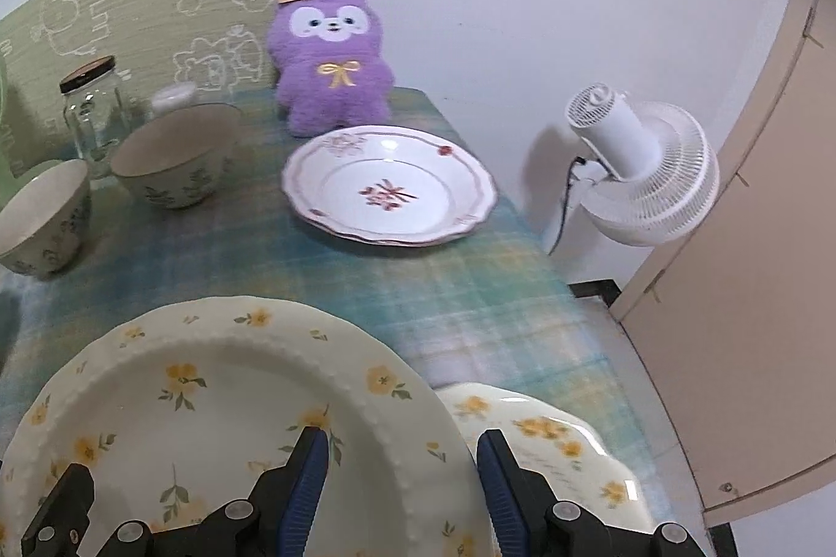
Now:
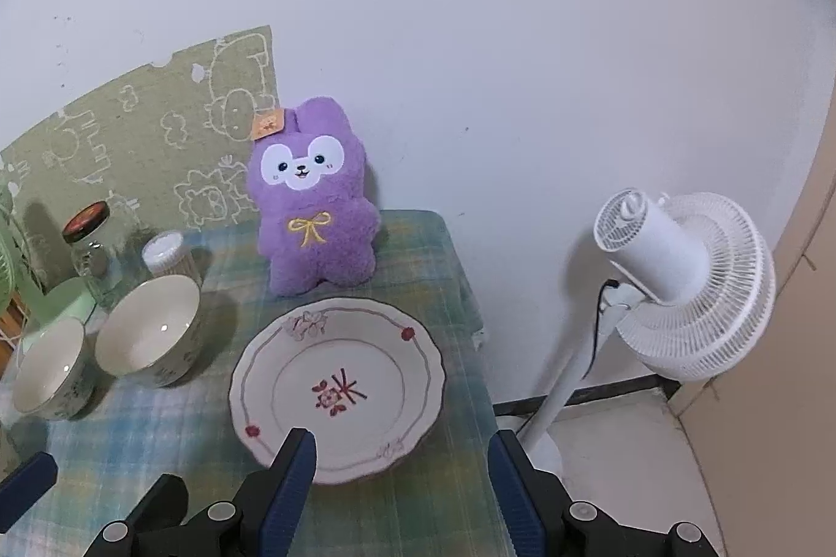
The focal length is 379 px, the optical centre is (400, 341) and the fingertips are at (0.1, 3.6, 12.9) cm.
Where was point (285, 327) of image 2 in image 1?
[325, 144]
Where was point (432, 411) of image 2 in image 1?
[488, 197]
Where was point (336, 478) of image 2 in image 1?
[415, 239]
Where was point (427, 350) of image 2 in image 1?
[468, 160]
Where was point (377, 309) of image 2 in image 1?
[411, 134]
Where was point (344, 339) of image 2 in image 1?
[381, 159]
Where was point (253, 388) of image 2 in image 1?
[305, 185]
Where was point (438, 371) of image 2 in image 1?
[483, 173]
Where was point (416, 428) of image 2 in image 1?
[480, 206]
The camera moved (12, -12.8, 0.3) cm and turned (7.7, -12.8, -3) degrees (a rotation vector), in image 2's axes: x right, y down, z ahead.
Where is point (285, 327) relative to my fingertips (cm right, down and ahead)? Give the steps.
In image 1: (325, 144)
Lens distortion: noticeable, but triangulation still works here
With the camera's turn undone = (325, 144) rotated by (-7.7, 12.8, 3) degrees = (421, 206)
Parallax in x = 421 - 285 = 136 px
Pixels from centre = 421 - 400 = 21 px
Depth = (focal length * move right - pixels from centre * move ahead) / parallax = (379 * 12 - 21 * 0.3) / 136 = (4548 - 6.3) / 136 = 4541.7 / 136 = 33.4 cm
Right of the camera: about -10.5 cm
Down from the camera: about -1.3 cm
Offset = (right, down, depth) - fingertips = (-10.5, -1.3, 33.4) - (0.1, 3.6, 12.9) = (-10.6, -4.9, 20.5) cm
Between the fingers? no
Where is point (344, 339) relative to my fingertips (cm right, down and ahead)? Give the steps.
In image 1: (381, 159)
Lens distortion: small
With the camera's turn undone = (381, 159) rotated by (-7.7, 12.8, 3) degrees = (473, 217)
Parallax in x = 473 - 344 = 129 px
Pixels from centre = 473 - 400 = 73 px
Depth = (focal length * move right - pixels from centre * move ahead) / parallax = (379 * 12 - 73 * 0.3) / 129 = (4548 - 21.9) / 129 = 4526.1 / 129 = 35.1 cm
Right of the camera = (x - centre x) * depth / focal length = (344 - 400) * 35.1 / 379 = -5.2 cm
Down from the camera = (y - centre y) * depth / focal length = (339 - 341) * 35.1 / 379 = -0.2 cm
Offset = (right, down, depth) - fingertips = (-5.2, -0.2, 35.1) - (0.1, 3.6, 12.9) = (-5.3, -3.8, 22.2) cm
Between the fingers? no
